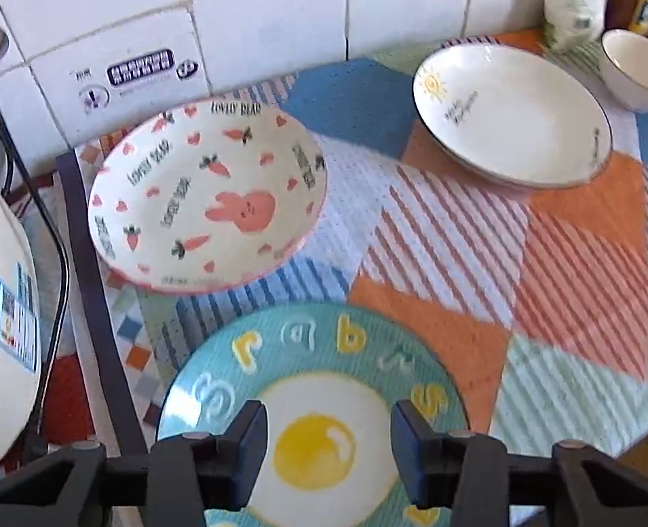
Give me the difference in range between the point at (602, 119) and the point at (226, 333), the first being farther. Answer in a sentence.
The point at (602, 119) is farther from the camera than the point at (226, 333) by 97 mm.
Is the point at (579, 337) at a shallower depth than the point at (124, 133)? (yes/no)
Yes.
Camera-to-point at (358, 519) range? Answer in a sentence.
The estimated depth of the point at (358, 519) from the camera is 300 mm.
How far off is the point at (184, 185) from whoever took this picture? Answer in a sentence.
The camera is separated from the point at (184, 185) by 432 mm.
Could you estimate how far the point at (268, 265) is from the camera? Answer in a sentence.
The distance between the camera and the point at (268, 265) comes out to 375 mm.
what is distance between the point at (602, 119) and the point at (226, 333)
Reply in plain English.
Straight-line distance, the point at (602, 119) to the point at (226, 333): 410 mm.
What distance is there between the point at (358, 519) and the point at (268, 265)? Answer in a sentence.
The estimated distance from the point at (268, 265) to the point at (358, 519) is 193 mm.
